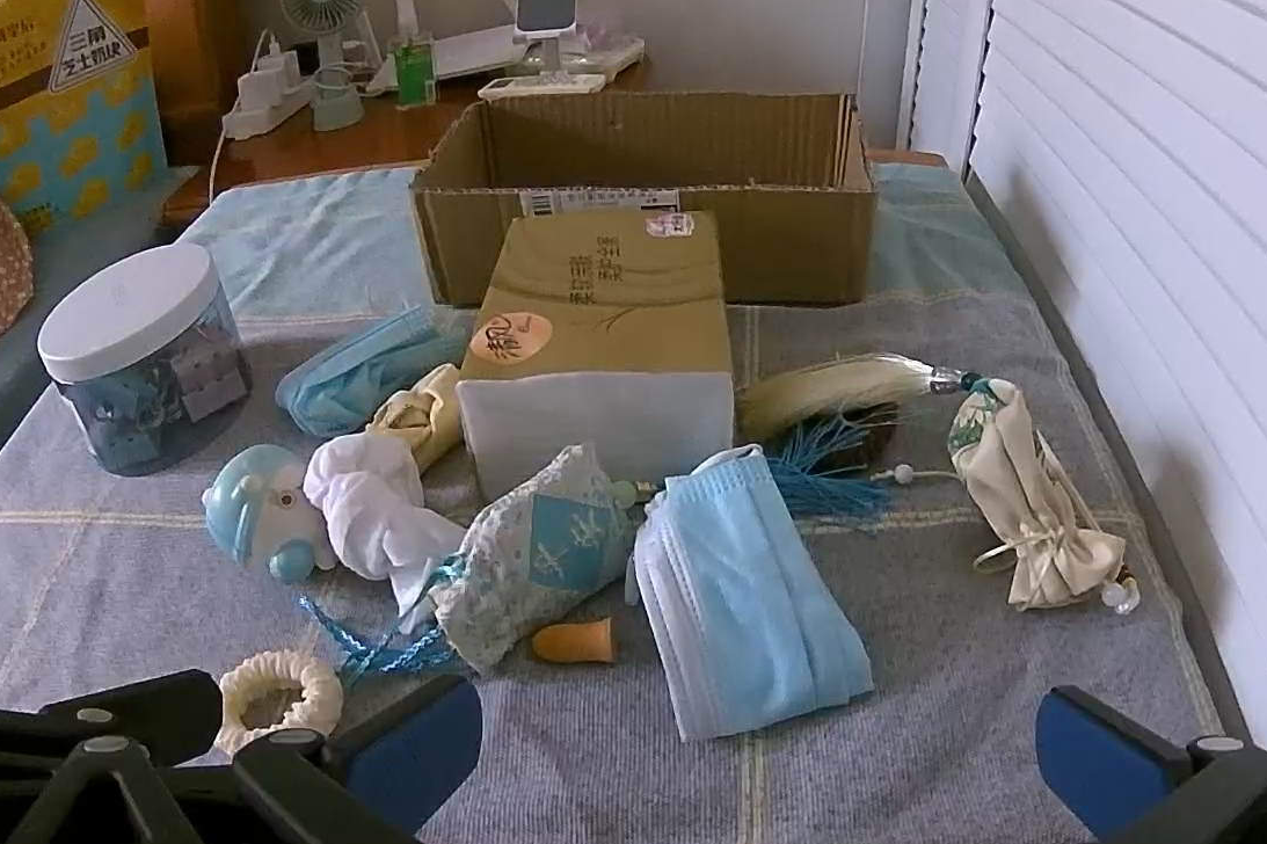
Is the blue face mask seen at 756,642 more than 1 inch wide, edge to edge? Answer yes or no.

Yes

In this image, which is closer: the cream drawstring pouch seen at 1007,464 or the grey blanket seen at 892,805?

grey blanket

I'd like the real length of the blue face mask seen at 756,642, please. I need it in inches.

3.4

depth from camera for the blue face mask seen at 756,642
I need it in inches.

9.8

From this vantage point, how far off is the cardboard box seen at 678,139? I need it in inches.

19.4

